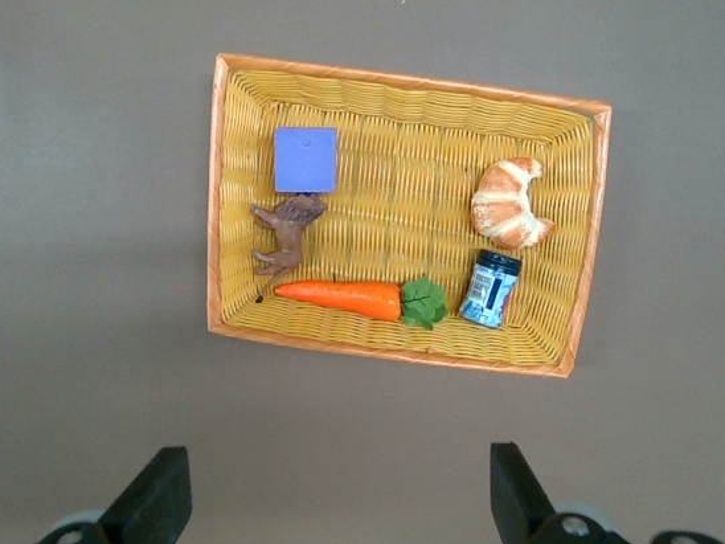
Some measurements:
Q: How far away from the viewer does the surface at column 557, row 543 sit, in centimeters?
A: 9.9 centimeters.
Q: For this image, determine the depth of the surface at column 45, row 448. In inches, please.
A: 25.1 inches.
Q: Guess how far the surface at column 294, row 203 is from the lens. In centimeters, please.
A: 54.9 centimeters.
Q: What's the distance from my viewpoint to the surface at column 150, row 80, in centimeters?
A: 56.5 centimeters.
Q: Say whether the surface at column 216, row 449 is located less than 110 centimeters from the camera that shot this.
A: Yes.
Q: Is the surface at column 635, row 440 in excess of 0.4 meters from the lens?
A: Yes.
